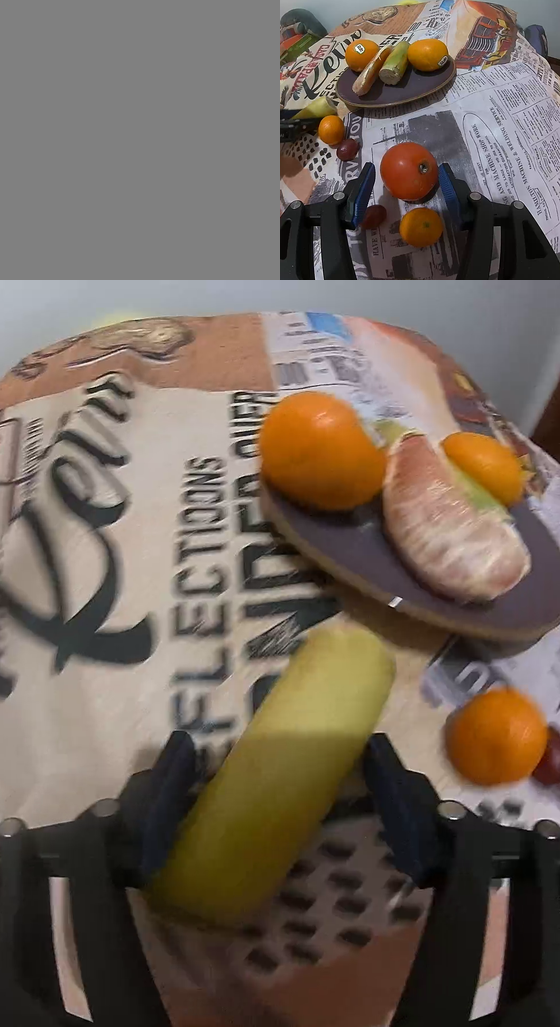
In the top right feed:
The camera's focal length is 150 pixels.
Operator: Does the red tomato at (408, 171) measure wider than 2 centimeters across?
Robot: Yes.
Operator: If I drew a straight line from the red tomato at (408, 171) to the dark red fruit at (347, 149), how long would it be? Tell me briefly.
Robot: I'd say 8.5 centimeters.
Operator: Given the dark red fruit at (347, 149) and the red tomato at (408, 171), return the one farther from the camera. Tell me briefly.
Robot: It would be the dark red fruit.
